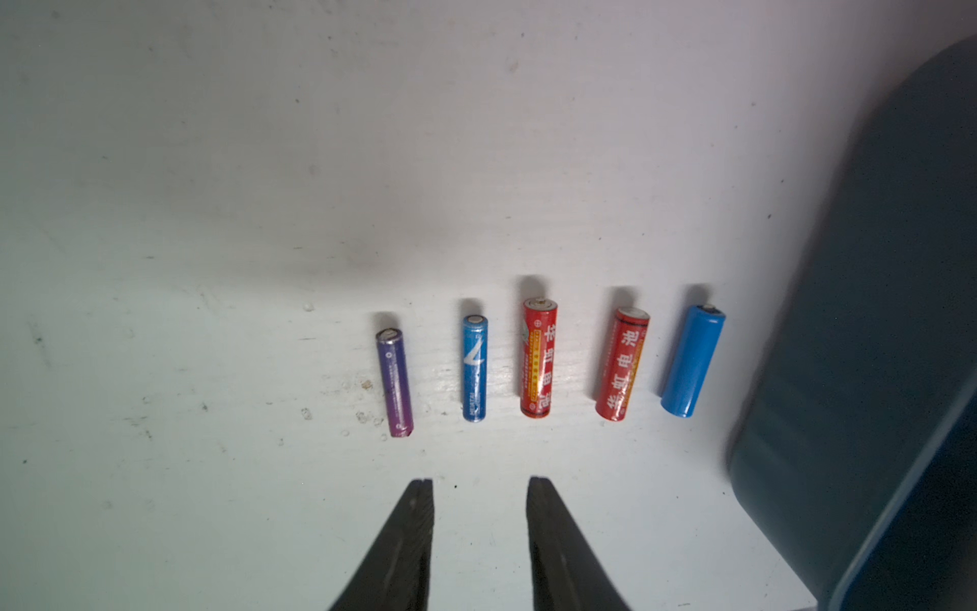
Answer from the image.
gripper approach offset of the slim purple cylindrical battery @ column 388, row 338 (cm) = 4.6
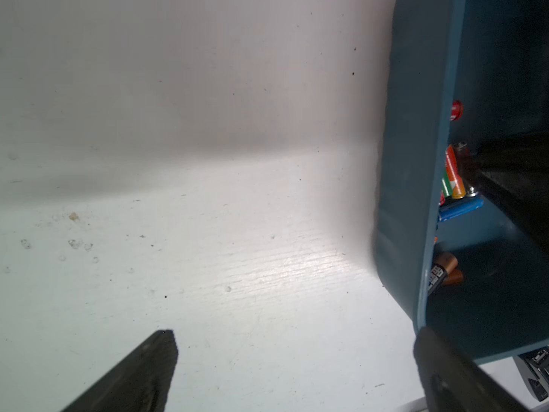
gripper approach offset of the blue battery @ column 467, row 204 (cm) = 11.0
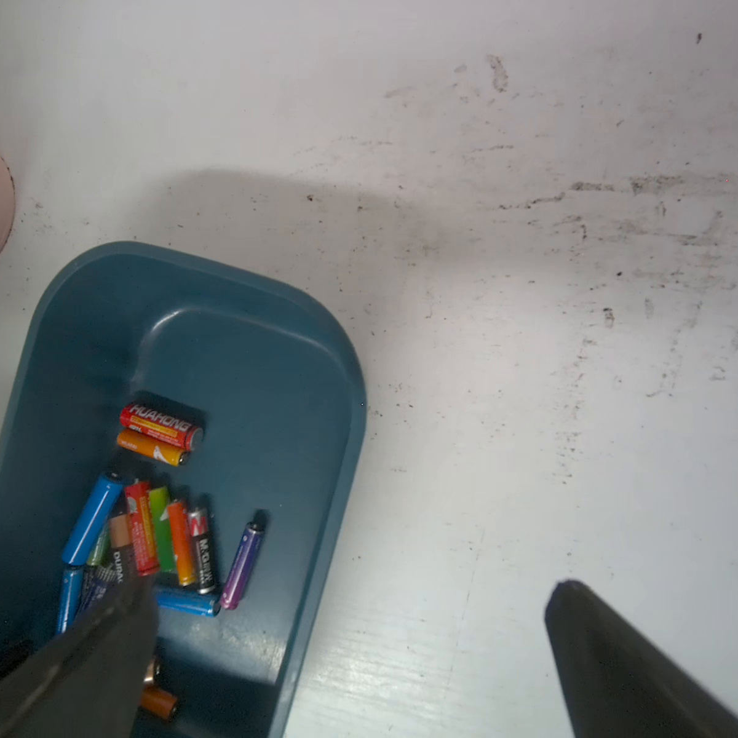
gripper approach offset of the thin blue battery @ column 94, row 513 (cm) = 11.1
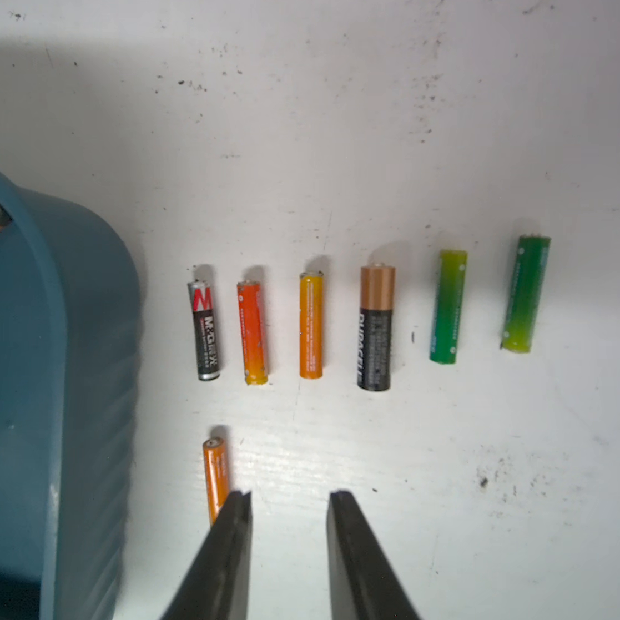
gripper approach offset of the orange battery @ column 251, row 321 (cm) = 7.8
